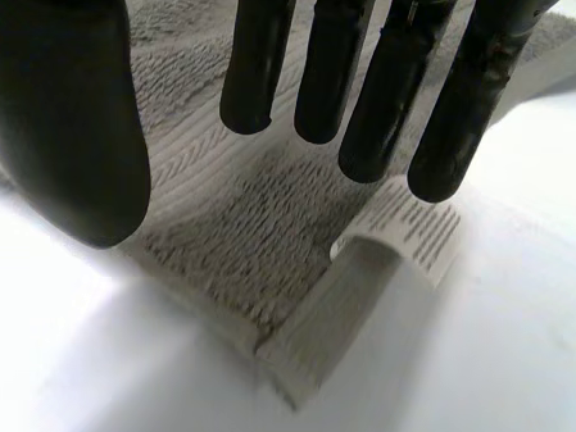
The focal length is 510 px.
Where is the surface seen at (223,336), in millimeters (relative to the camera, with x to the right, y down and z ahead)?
(-20, 37, 154)

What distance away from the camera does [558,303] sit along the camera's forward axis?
0.19 metres

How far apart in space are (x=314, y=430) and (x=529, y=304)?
96 millimetres

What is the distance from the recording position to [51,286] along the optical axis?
0.509 ft

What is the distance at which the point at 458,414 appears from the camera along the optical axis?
15.2cm

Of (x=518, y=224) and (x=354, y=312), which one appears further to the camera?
(x=518, y=224)

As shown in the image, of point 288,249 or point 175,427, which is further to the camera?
point 288,249

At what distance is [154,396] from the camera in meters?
0.14

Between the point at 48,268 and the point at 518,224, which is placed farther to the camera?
the point at 518,224

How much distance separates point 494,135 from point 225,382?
0.634 ft

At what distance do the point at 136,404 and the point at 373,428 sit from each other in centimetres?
6.7

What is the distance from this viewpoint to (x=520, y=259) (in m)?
0.20

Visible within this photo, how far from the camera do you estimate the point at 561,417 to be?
15.9 cm

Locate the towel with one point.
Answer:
[252, 217]

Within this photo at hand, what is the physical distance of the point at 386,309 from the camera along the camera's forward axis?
0.17 metres

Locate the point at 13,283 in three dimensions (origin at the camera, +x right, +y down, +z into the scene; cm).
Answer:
(-8.5, 2.1, 15.3)

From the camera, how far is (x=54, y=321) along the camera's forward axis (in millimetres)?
148

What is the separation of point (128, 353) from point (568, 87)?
1.015 feet
